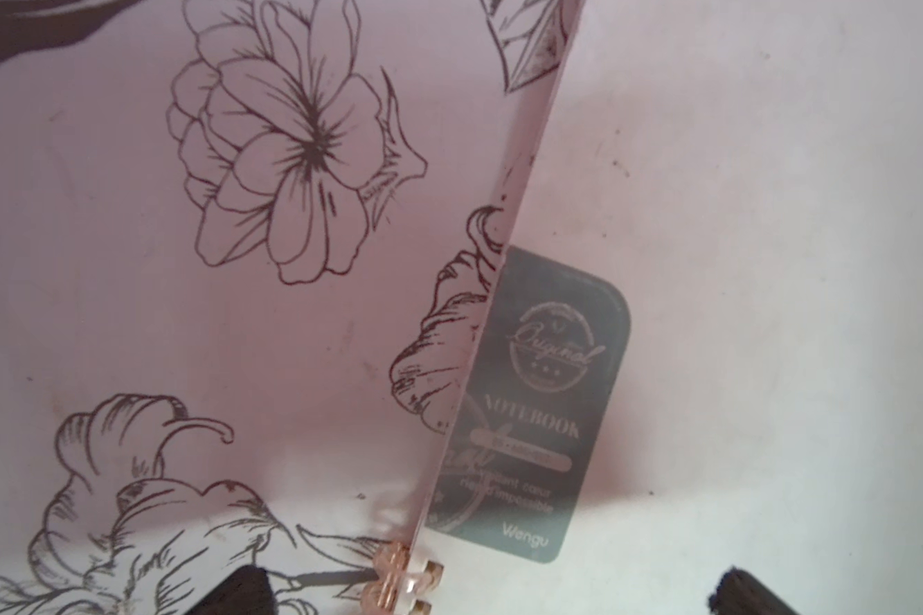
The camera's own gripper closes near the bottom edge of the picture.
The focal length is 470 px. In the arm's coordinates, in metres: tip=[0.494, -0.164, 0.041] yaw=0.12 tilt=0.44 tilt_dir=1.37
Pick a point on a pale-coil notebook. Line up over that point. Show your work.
Pale-coil notebook: at (789, 285)
Spot straight below the gripper: (487, 555)
Offset right in the picture: about 0.074 m
Offset up in the picture: about 0.060 m
Picture right, in the arm's axes = (cos(yaw), sin(yaw)) = (cos(0.12), sin(0.12)) = (0.993, 0.120)
Picture up, in the arm's axes = (-sin(yaw), cos(yaw)) = (-0.120, 0.993)
Move = offset right * picture right + offset up * picture up = 0.074 * (0.993, 0.120) + 0.060 * (-0.120, 0.993) = (0.066, 0.068) m
Goal = tip + move = (0.494, -0.164) + (0.066, 0.068) = (0.560, -0.096) m
Length of the move = sqrt(0.066^2 + 0.068^2) = 0.095 m
Lined up already (within 0.02 m)? 0.095 >= 0.02, so no
